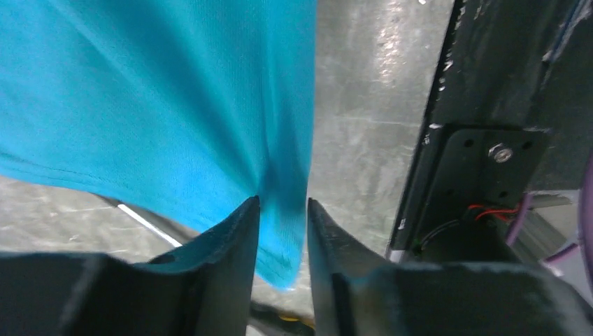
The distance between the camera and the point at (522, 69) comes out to 18 cm.
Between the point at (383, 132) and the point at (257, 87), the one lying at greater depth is the point at (383, 132).
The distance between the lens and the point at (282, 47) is 16 cm.
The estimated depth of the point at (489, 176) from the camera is 21 cm.
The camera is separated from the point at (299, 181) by 19 cm.
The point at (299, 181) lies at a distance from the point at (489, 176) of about 14 cm.
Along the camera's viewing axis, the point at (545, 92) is 19 cm out.
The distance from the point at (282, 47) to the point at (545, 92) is 17 cm.
